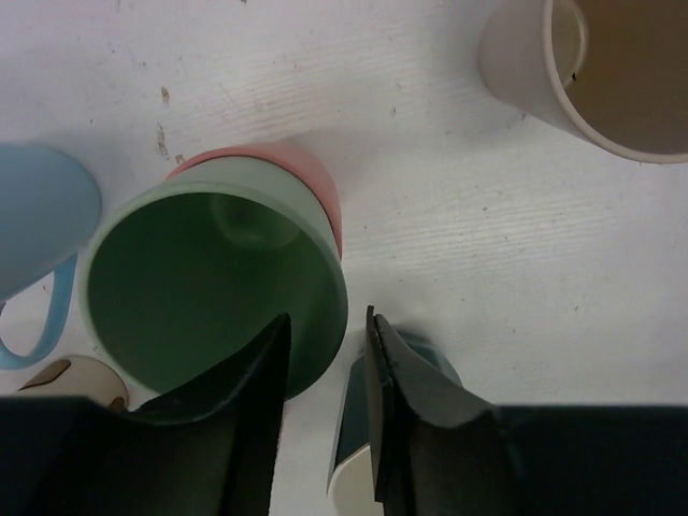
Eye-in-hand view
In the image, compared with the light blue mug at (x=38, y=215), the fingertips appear lower.
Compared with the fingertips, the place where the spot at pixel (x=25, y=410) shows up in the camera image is lower.
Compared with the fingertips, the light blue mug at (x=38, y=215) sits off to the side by 147 mm to the left.
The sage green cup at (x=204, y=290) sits 66 mm from the gripper's fingertips.
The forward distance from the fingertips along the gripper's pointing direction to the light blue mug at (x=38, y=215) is 75 mm.
